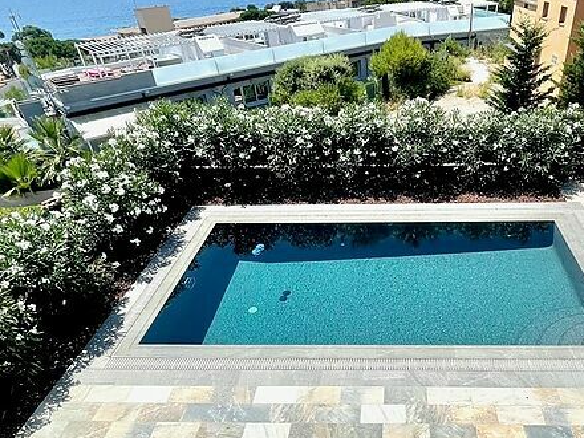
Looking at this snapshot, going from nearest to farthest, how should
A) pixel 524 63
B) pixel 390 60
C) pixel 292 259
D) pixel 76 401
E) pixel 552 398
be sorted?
1. pixel 552 398
2. pixel 76 401
3. pixel 292 259
4. pixel 524 63
5. pixel 390 60

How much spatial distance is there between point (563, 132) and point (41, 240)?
30.5 feet

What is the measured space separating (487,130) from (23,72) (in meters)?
33.4

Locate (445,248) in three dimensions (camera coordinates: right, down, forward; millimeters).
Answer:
(2831, 541, 8581)

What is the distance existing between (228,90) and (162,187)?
1448cm

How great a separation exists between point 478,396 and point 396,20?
31.1 m

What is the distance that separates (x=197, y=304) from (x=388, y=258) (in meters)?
3.30

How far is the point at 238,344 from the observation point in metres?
6.71

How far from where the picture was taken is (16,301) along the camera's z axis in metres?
6.40

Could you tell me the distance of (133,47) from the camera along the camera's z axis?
110 ft

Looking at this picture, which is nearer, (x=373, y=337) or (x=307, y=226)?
(x=373, y=337)

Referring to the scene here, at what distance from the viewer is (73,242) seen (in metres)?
7.62

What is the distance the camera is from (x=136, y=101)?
855 inches

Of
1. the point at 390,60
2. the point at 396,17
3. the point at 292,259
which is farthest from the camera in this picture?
the point at 396,17

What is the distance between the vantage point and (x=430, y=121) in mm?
10137

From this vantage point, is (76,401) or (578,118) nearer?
(76,401)

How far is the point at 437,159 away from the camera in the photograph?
10145 millimetres

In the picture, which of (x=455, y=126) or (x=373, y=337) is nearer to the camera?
(x=373, y=337)

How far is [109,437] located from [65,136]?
32.1ft

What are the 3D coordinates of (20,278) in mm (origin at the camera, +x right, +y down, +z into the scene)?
(-3264, 785, 6762)

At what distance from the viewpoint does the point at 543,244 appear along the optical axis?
812 cm

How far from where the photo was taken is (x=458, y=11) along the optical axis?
109 feet

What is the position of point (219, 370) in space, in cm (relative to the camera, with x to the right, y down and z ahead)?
(-84, 187, 605)
